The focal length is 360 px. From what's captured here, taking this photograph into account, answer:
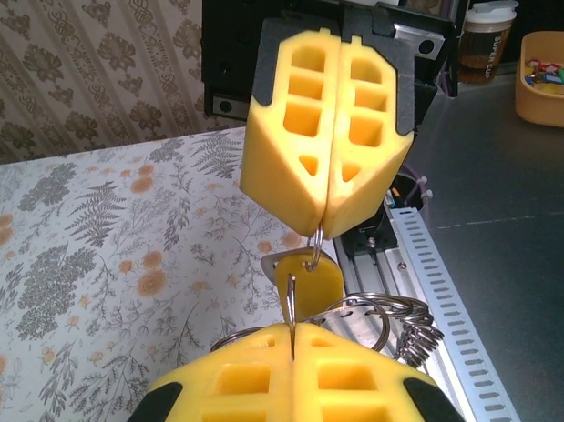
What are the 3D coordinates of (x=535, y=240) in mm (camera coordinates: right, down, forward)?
(333, 39, 459)

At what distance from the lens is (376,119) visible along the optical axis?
10.6 centimetres

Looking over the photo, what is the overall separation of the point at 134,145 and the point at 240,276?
0.412m

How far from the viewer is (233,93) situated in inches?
6.46

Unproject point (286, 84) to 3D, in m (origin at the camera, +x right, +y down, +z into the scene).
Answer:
(0.001, -0.038, 0.105)

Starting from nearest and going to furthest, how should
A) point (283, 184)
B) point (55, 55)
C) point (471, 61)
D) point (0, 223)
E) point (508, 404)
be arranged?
point (283, 184) → point (508, 404) → point (0, 223) → point (55, 55) → point (471, 61)

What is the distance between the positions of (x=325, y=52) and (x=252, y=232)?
42.7cm

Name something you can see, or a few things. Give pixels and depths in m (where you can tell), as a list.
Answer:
- perforated aluminium rail (436,285): 0.434 m
- cup (486,43): 0.662 m
- yellow bin (546,78): 0.684 m
- coil (419,336)
- thin silvery keyring (292,306)
- yellow-headed key (312,281): 0.111 m

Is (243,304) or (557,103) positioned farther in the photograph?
(557,103)

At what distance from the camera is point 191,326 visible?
43.6 cm

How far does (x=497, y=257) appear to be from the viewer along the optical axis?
44.9 cm

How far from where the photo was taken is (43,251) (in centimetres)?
55.2

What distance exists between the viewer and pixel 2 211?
2.069 feet

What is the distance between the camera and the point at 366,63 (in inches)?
4.56

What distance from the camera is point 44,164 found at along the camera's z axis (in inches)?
28.24

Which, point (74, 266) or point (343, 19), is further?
point (74, 266)

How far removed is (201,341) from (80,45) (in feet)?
1.888

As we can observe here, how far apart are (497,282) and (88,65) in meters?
0.764
